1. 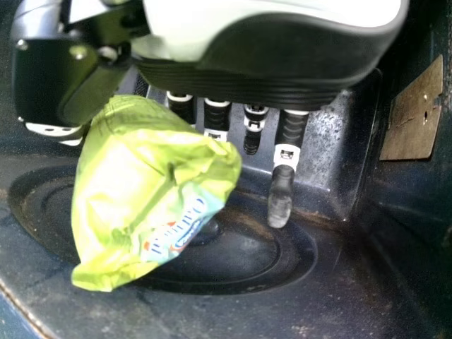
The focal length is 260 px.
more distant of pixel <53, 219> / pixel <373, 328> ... Pixel <53, 219>
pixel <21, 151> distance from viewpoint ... 0.19 m
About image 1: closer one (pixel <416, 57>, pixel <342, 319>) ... Pixel <342, 319>
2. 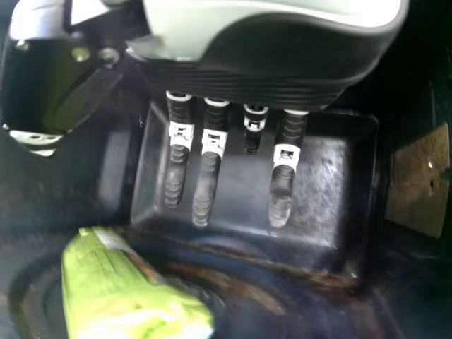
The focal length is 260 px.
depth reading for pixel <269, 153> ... 0.32 m
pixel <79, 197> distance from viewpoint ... 0.26 m
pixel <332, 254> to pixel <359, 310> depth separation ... 0.10 m
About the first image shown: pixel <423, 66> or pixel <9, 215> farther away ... Pixel <423, 66>
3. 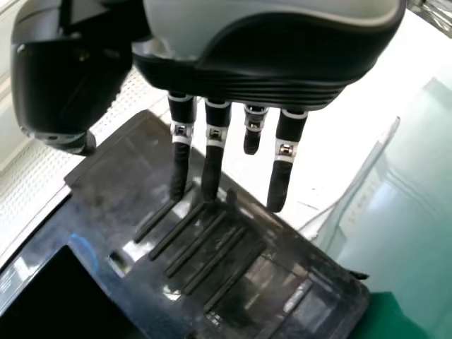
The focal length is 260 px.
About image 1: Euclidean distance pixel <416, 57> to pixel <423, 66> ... 0.02 m
